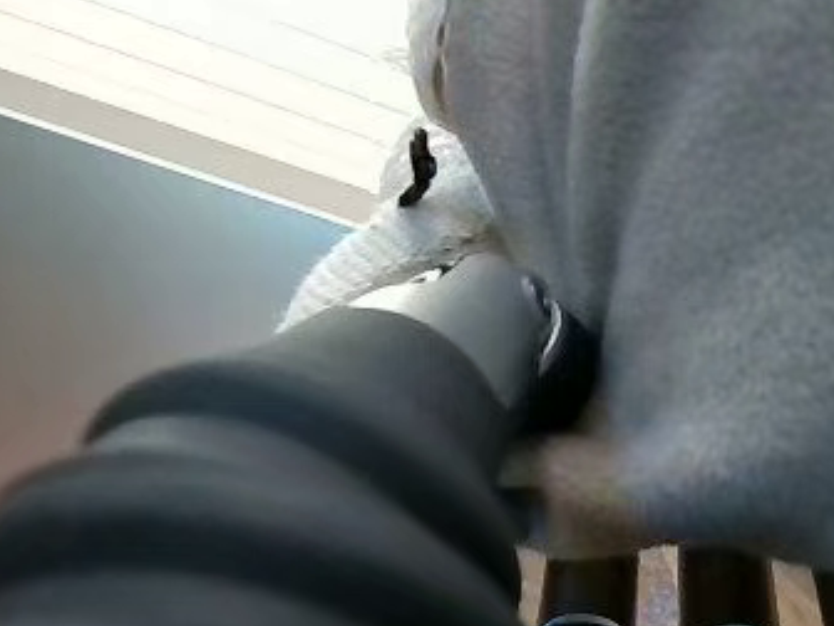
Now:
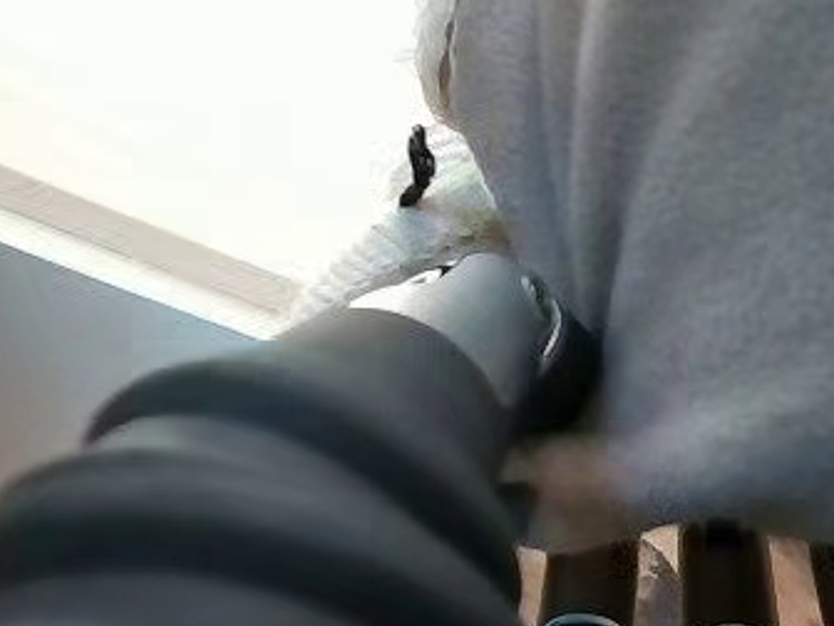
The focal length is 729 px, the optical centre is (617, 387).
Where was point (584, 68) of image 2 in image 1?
moved
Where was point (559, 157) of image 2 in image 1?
moved
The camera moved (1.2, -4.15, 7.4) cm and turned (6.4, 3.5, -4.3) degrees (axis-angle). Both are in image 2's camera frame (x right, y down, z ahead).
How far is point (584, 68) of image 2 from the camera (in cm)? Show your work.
Match in image 1: it moved, so can't triangulate
Depth by eye ≈ 8.1 cm
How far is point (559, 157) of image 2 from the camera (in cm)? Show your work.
Match in image 1: it moved, so can't triangulate
Depth by eye ≈ 8.9 cm
